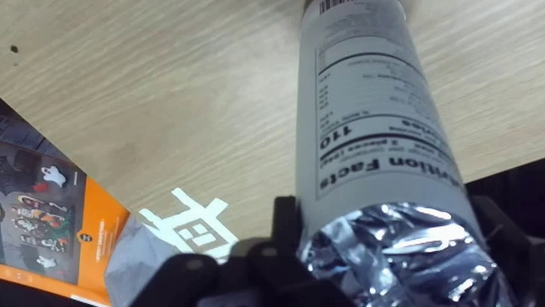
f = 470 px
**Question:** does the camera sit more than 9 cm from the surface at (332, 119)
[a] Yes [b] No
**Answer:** [a]

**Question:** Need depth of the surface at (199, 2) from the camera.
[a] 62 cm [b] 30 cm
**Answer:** [b]

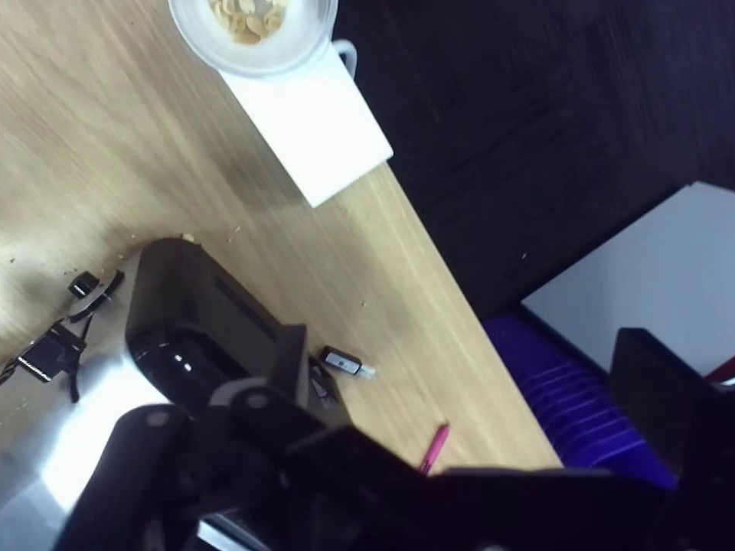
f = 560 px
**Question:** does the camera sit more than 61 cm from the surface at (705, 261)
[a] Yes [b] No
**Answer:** [a]

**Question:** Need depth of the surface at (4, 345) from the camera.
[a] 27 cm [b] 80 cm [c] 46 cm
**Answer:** [c]

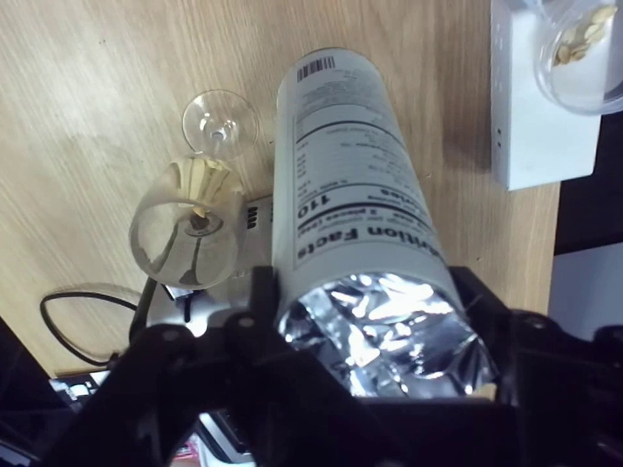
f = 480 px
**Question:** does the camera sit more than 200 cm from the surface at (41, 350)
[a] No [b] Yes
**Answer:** [a]

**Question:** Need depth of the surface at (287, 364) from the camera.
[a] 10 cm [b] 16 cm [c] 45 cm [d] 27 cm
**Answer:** [a]

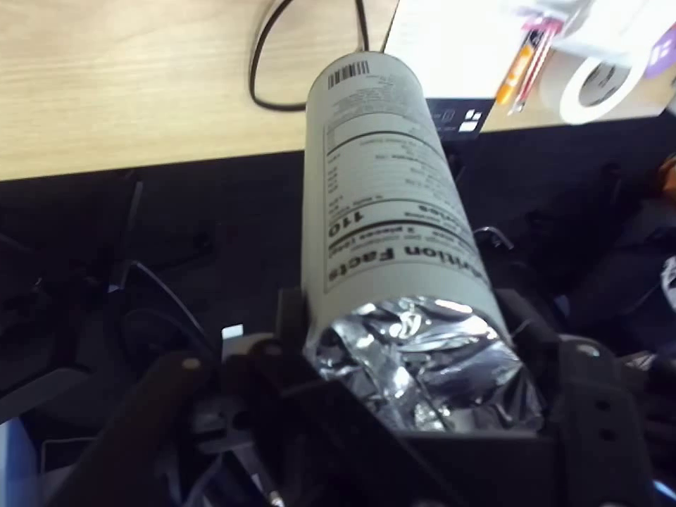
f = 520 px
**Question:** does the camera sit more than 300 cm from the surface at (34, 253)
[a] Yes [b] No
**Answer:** [b]

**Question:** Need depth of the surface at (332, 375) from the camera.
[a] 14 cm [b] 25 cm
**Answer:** [a]

